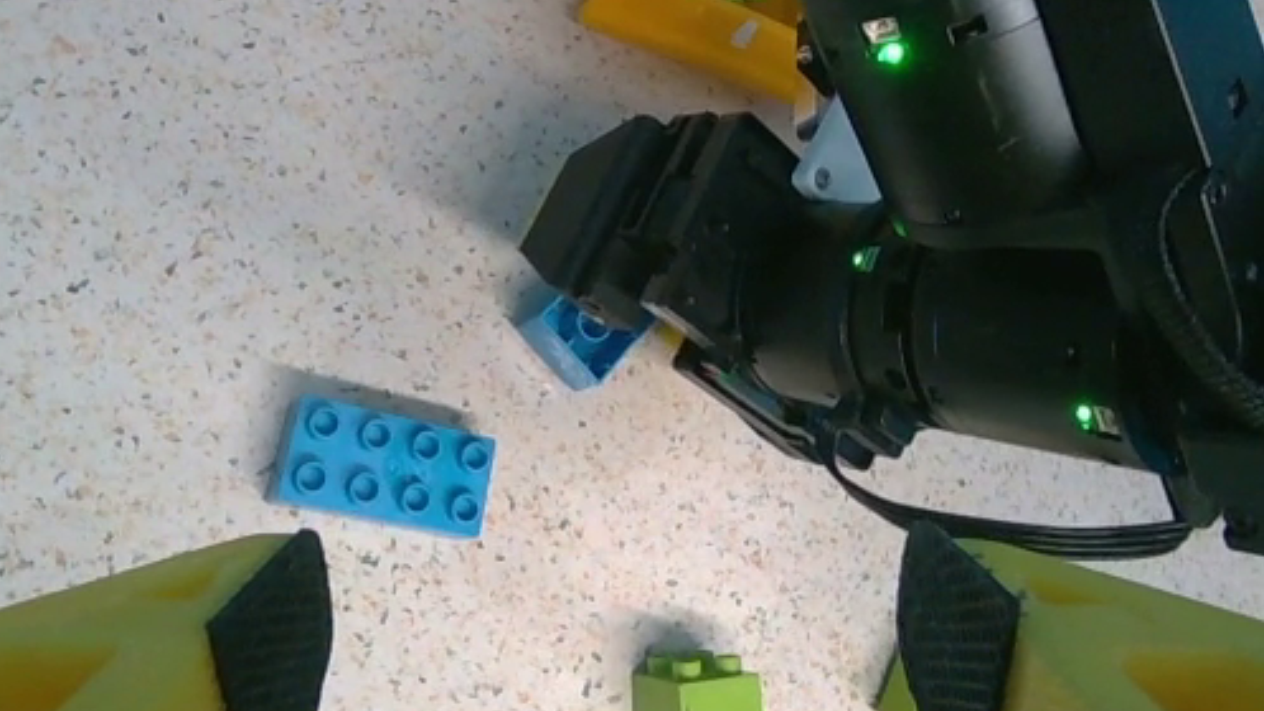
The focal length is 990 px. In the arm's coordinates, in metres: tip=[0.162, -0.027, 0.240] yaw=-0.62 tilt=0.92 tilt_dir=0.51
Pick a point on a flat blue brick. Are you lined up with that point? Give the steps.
Flat blue brick: at (381, 463)
Spot straight below the gripper: (229, 567)
Error right in the picture: about 0.038 m
Error up in the picture: about 0.031 m
Picture right, in the arm's axes = (cos(yaw), sin(yaw)) = (cos(-0.62), sin(-0.62)) = (0.814, -0.581)
Picture up, in the arm's axes = (-sin(yaw), cos(yaw)) = (0.581, 0.814)
Move = error right * picture right + error up * picture up = 0.038 * (0.814, -0.581) + 0.031 * (0.581, 0.814) = (0.049, 0.003) m
Goal = tip + move = (0.162, -0.027) + (0.049, 0.003) = (0.211, -0.024) m
Distance to move = sqrt(0.049^2 + 0.003^2) = 0.049 m
Lined up (within 0.02 m)? 0.049 >= 0.02, so no
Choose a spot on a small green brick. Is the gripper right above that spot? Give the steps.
Small green brick: at (696, 697)
Spot straight below the gripper: (229, 567)
Error right in the picture: about 0.141 m
Error up in the picture: about -0.038 m
Picture right, in the arm's axes = (cos(yaw), sin(yaw)) = (cos(-0.62), sin(-0.62)) = (0.814, -0.581)
Picture up, in the arm's axes = (-sin(yaw), cos(yaw)) = (0.581, 0.814)
Move = error right * picture right + error up * picture up = 0.141 * (0.814, -0.581) + (-0.038) * (0.581, 0.814) = (0.093, -0.113) m
Goal = tip + move = (0.162, -0.027) + (0.093, -0.113) = (0.255, -0.140) m
Distance to move = sqrt(0.093^2 + (-0.113)^2) = 0.146 m
Lined up (within 0.02 m)? 0.146 >= 0.02, so no
